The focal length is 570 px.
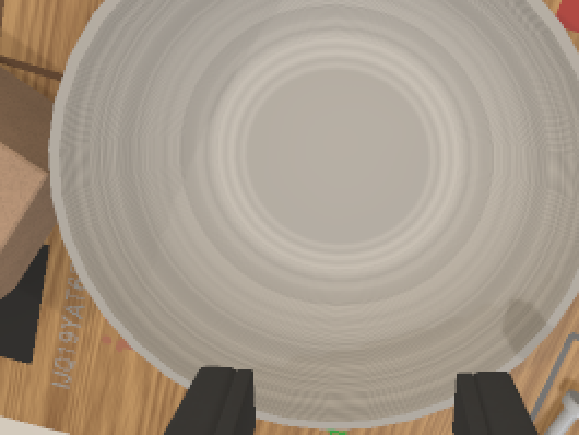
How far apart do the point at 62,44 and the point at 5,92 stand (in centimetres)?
2.4

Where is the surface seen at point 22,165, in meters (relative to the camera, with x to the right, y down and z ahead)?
(-0.077, -0.016, 0.178)

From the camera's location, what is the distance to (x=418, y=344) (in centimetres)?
19.8

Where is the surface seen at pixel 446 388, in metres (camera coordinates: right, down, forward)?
(0.051, 0.055, 0.184)

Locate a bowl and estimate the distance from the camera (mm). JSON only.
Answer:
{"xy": [328, 160], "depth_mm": 200}

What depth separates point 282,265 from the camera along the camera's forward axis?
0.216m

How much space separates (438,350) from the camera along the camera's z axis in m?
0.193

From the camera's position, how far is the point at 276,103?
0.641 ft

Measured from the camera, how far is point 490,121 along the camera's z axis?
0.177 meters

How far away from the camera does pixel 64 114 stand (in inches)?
6.46

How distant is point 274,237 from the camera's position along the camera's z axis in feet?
0.704

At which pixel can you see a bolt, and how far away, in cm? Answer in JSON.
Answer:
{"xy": [564, 418], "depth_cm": 22.2}

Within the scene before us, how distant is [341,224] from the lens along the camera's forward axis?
20.9cm
